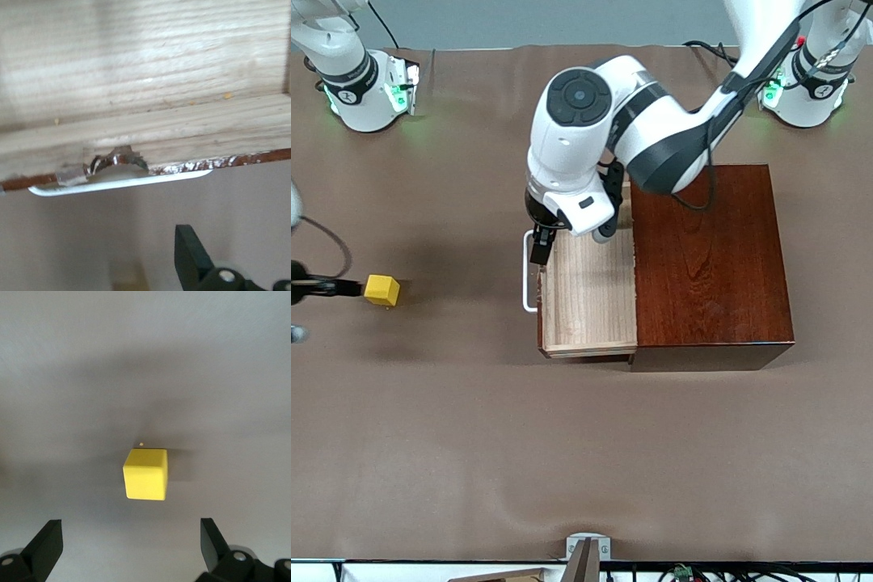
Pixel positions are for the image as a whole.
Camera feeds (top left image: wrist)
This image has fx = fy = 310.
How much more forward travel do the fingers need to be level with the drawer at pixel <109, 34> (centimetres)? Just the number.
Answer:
8.9
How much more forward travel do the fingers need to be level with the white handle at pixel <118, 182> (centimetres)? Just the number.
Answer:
9.3
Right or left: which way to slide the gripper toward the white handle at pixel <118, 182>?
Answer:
right
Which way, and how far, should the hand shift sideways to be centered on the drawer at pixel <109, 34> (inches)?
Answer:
right: 0.6
